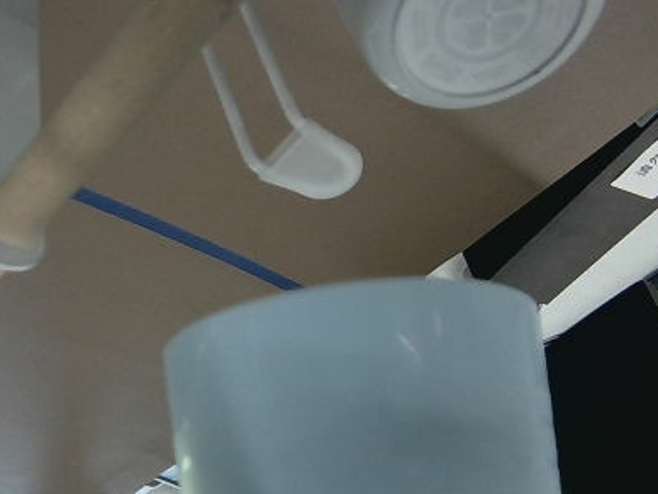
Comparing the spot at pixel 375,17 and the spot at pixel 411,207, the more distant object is the spot at pixel 411,207.
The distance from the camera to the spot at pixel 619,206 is 0.581m.
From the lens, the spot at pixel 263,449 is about 0.116m away.
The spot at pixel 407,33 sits 0.172m from the camera.
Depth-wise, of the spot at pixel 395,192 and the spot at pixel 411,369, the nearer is the spot at pixel 411,369.
